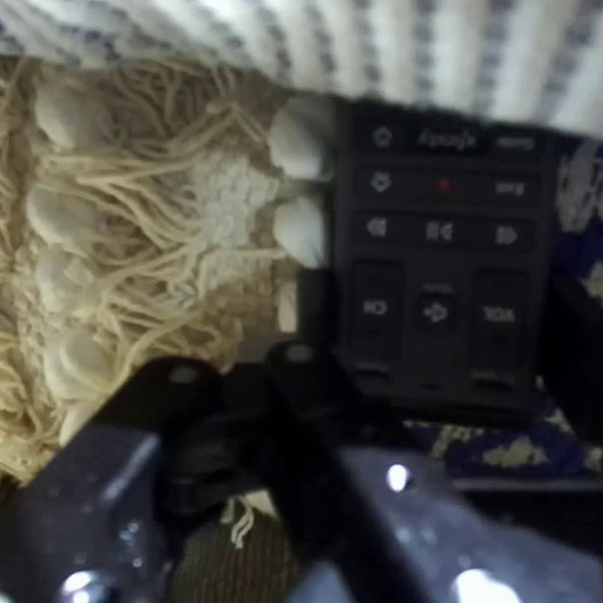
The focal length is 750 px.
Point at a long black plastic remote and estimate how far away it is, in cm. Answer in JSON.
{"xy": [444, 197], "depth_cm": 15.2}
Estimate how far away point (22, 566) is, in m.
0.081
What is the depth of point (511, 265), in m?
0.153
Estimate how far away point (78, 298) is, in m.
0.172
